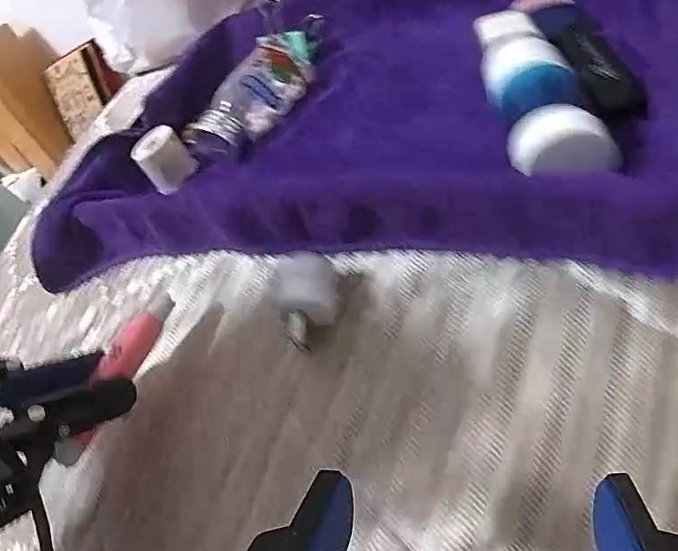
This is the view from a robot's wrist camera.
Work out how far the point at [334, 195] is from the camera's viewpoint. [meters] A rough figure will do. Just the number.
0.20
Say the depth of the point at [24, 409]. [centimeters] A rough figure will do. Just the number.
18
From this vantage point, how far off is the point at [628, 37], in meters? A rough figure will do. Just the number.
0.24
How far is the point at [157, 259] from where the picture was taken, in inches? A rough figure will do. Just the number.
12
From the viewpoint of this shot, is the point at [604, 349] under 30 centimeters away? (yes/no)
Yes.
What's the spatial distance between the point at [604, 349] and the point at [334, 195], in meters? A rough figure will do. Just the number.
0.11
